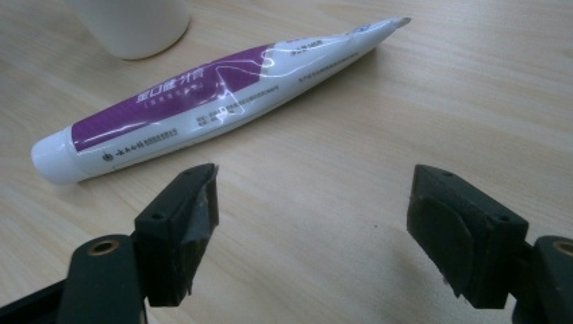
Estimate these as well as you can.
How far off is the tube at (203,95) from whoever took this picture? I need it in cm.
15.1

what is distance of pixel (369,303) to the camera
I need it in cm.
11.0

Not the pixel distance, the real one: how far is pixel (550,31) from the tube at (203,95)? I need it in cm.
19.2

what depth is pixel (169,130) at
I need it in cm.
15.0

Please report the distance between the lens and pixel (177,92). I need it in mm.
150

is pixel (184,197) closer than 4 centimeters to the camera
no

